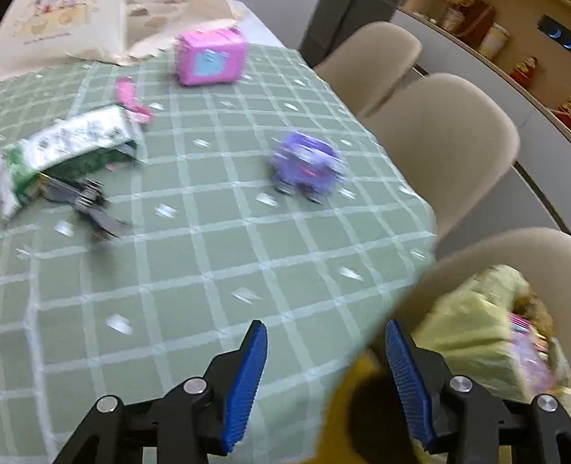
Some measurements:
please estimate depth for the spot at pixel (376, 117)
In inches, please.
33.8 inches
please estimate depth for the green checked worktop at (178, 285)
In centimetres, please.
22.2 centimetres
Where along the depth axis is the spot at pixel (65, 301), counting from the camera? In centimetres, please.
18.4 centimetres
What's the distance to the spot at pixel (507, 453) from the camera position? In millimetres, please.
164 millimetres
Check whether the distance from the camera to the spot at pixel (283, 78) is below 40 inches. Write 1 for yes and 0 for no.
1
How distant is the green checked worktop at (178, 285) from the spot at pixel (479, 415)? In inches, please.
8.4 inches
